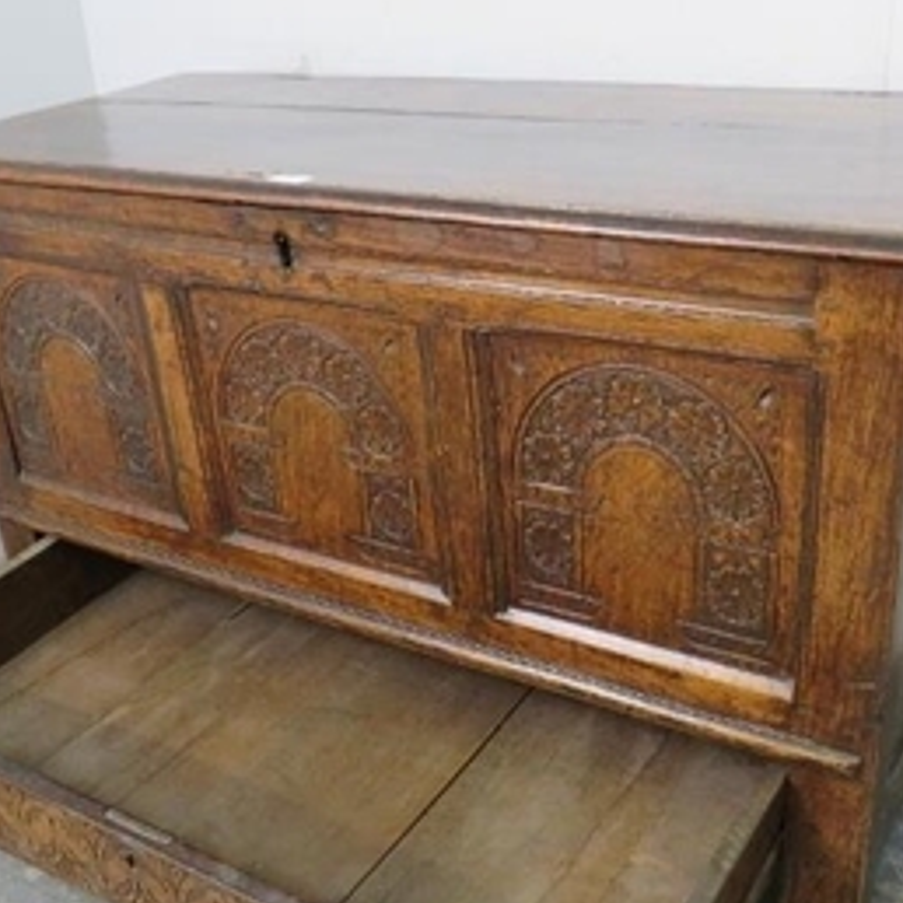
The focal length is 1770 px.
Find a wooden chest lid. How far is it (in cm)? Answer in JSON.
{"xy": [561, 159], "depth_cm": 158.0}
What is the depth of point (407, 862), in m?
1.641
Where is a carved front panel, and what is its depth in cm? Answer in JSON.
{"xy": [652, 495], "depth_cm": 152.9}
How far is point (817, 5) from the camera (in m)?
1.793
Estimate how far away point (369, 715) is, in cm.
183.7
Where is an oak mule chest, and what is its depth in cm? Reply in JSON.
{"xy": [474, 537], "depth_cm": 163.3}
